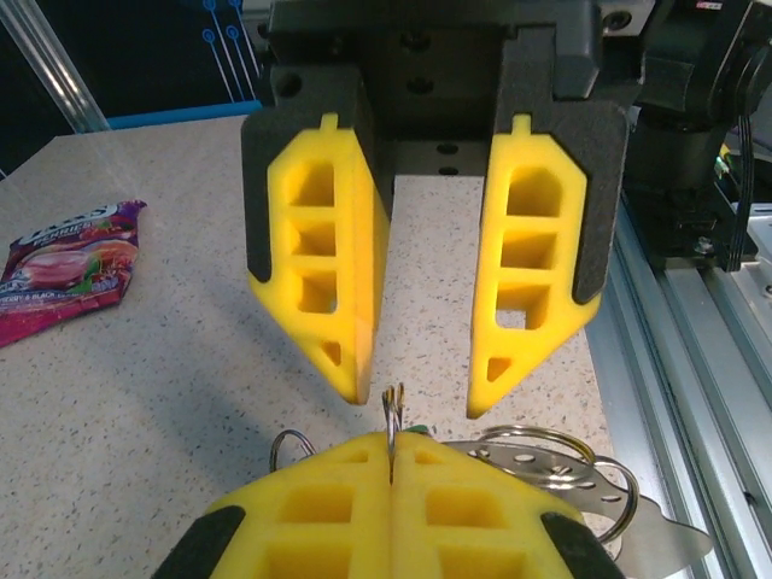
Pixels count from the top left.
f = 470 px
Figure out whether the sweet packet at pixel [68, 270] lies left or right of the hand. left
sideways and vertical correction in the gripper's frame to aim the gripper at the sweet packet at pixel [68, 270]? left 291 mm, down 101 mm
